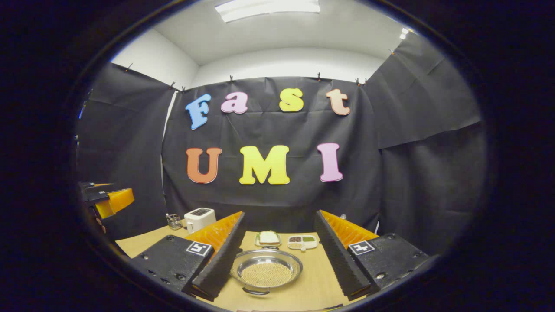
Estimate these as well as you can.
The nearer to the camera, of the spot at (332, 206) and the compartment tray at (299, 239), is the compartment tray at (299, 239).
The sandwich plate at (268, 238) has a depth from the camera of 655 mm.
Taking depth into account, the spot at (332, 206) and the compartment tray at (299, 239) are 373 mm apart.
